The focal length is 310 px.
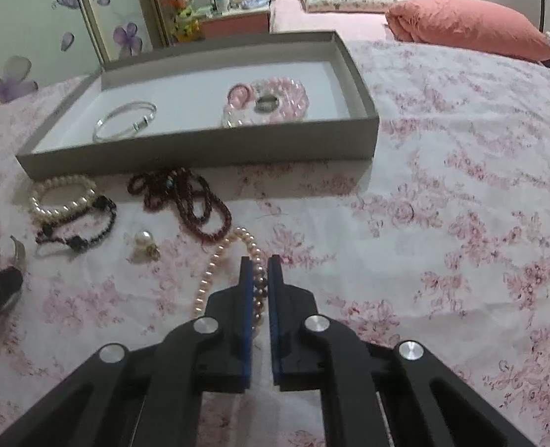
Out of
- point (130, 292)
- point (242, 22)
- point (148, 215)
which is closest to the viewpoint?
point (130, 292)

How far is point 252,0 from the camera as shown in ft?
5.411

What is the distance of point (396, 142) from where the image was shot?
22.0 cm

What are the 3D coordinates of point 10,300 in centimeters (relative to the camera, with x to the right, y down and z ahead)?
(-19.3, 6.4, 15.6)

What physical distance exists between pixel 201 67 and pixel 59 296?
307 mm

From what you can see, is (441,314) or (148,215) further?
(148,215)

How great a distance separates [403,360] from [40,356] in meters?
0.192

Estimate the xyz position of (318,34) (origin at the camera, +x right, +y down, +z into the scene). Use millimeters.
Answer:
(55, -225, 313)

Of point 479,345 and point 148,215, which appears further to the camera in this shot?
point 148,215

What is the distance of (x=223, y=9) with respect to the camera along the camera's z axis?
5.350ft

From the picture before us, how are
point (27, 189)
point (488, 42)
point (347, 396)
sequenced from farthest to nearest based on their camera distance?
point (488, 42), point (27, 189), point (347, 396)

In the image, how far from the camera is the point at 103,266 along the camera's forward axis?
17.3 centimetres

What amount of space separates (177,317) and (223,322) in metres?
0.082

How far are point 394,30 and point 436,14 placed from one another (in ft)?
1.192

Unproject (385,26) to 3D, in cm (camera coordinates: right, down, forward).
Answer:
(58.4, -98.4, 124.7)

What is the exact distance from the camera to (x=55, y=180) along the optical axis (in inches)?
8.85

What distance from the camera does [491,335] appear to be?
12.0 centimetres

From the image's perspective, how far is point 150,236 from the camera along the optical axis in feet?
0.572

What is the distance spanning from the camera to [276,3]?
1.623 meters

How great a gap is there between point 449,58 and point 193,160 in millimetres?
371

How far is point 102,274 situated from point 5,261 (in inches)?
4.46

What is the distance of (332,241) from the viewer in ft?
0.562

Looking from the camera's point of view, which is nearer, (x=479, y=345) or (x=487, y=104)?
(x=479, y=345)
